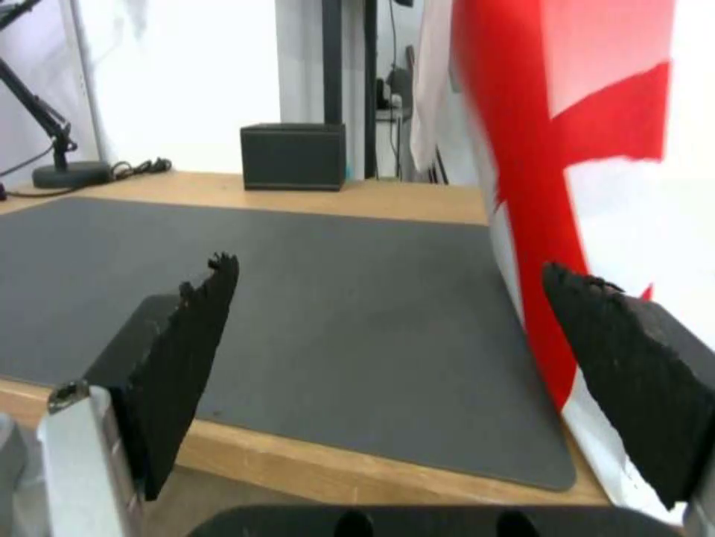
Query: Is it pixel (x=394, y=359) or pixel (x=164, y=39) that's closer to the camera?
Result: pixel (x=394, y=359)
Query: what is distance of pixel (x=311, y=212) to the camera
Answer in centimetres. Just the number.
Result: 63.7
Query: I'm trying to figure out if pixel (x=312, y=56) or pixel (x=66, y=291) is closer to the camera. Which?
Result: pixel (x=66, y=291)
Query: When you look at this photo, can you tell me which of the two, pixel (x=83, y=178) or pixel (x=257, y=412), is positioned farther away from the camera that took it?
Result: pixel (x=83, y=178)
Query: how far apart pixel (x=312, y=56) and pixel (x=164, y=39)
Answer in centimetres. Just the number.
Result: 37.8
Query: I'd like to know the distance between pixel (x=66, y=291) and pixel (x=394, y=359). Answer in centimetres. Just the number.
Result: 37.0
